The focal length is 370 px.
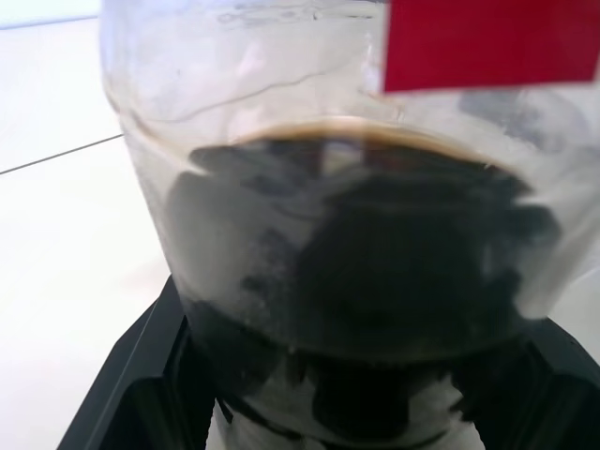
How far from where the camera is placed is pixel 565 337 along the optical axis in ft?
0.284

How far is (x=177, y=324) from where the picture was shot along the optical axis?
69mm

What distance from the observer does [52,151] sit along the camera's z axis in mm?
207

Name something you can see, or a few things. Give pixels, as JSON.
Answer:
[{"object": "bottle", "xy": [338, 234]}, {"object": "red label", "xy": [483, 43]}, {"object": "drink", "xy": [355, 273]}]

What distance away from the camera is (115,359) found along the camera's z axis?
0.205 ft

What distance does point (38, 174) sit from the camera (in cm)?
19.1
